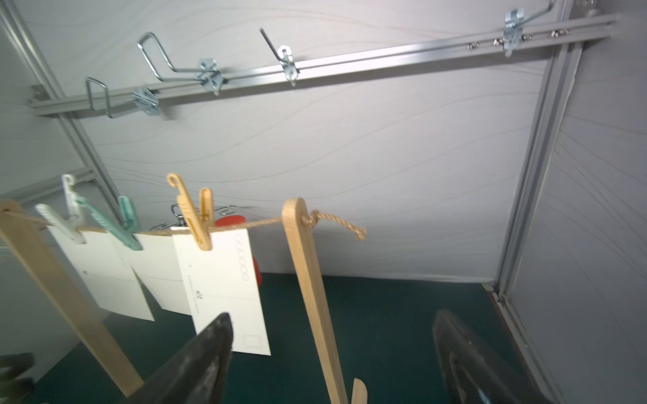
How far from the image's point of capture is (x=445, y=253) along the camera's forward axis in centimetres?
65.2

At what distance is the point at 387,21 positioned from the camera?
1.450 ft

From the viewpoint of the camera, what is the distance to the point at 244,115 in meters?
0.573

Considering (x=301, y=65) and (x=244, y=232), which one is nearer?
(x=244, y=232)

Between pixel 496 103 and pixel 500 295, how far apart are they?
48.1 cm

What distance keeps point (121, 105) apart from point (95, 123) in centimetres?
12.4

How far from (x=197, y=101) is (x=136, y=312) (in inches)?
18.20

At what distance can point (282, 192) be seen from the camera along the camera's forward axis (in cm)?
65.8

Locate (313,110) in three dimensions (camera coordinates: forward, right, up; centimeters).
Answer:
(54.1, -4.3, 19.3)

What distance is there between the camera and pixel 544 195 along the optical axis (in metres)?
0.496

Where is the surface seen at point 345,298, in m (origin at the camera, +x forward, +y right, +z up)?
(0.679, 0.043, -0.284)

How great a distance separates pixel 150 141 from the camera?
649 mm

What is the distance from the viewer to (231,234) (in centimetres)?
22.4

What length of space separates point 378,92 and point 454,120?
6.87 inches

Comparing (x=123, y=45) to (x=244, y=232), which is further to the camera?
(x=123, y=45)

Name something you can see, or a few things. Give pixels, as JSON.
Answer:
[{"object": "thin tan jute twine", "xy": [259, 222]}]

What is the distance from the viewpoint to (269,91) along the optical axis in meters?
0.538

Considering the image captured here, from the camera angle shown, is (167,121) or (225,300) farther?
(167,121)
